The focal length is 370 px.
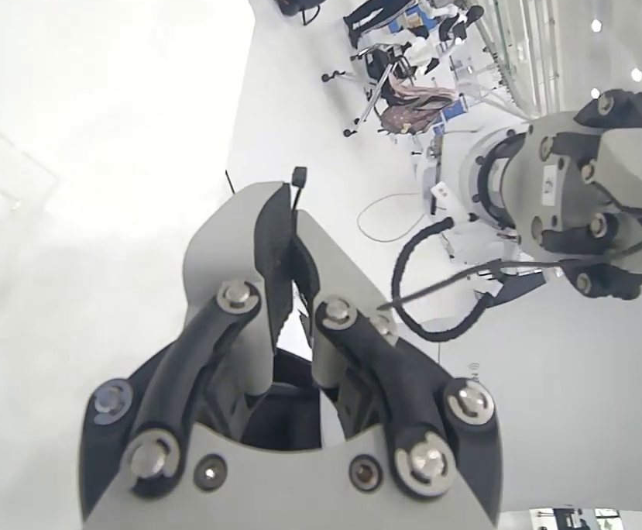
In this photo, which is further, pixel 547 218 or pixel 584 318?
pixel 584 318

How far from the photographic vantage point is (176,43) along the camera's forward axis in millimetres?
376

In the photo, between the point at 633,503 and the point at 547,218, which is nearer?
the point at 547,218

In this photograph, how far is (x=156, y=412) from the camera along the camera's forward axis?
0.067 metres

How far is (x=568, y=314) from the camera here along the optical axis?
0.386 meters

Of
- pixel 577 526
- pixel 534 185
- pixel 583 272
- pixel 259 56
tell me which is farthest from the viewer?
pixel 577 526

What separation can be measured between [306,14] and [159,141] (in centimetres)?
317.0

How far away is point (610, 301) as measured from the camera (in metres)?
0.356

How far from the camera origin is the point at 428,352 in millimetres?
468

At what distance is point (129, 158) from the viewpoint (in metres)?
0.296

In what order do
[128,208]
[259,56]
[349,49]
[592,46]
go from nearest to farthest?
[128,208]
[259,56]
[349,49]
[592,46]

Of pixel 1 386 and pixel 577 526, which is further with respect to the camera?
pixel 577 526

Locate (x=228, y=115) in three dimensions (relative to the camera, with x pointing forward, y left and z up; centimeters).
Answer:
(44.6, 11.7, 19.0)

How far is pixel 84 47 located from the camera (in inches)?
10.54

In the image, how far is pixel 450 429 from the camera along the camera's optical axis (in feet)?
0.245

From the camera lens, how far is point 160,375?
2.87 inches

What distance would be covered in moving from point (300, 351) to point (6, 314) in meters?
0.778

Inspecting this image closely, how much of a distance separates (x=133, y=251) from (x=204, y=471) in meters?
0.261

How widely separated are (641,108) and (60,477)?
337 mm

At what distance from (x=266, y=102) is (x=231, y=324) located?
2202mm

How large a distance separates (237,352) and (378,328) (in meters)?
0.033

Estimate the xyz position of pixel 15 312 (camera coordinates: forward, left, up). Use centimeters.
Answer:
(20.4, 17.9, -3.0)

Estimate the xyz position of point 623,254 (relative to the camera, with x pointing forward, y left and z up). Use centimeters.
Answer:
(13.7, -10.8, 0.4)
